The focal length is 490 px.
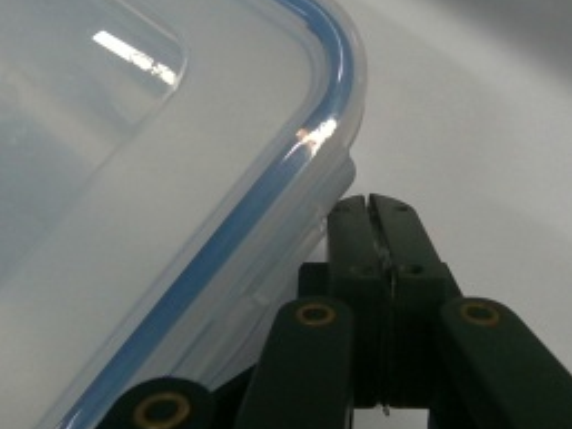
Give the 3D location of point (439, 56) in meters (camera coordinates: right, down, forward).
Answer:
(0.051, -0.052, 0.154)

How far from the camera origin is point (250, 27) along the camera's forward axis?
0.535 feet

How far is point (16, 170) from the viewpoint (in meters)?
0.16

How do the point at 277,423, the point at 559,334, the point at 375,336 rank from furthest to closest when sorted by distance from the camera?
the point at 559,334
the point at 375,336
the point at 277,423

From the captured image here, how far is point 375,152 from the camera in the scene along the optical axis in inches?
5.92

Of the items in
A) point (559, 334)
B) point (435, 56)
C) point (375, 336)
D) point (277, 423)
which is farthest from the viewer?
point (435, 56)

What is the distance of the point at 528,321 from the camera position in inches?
5.32

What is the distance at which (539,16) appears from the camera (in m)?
0.15

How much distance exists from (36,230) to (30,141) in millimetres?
30

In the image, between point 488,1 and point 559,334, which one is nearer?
point 559,334

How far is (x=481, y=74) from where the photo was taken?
151 mm

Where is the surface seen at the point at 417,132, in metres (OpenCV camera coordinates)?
(0.042, -0.026, 0.151)

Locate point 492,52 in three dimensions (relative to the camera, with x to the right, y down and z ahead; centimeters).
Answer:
(6.8, -5.3, 15.2)

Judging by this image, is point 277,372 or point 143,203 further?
point 143,203

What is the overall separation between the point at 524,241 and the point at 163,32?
0.14 meters

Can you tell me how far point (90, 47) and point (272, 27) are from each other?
6.2cm

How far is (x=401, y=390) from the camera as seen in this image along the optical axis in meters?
0.08

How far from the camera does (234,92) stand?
158mm

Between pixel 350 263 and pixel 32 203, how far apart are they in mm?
119

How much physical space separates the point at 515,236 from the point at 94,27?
15.4cm

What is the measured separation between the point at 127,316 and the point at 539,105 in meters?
0.14

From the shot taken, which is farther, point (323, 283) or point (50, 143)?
point (50, 143)

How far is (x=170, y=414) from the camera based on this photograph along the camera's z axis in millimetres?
57
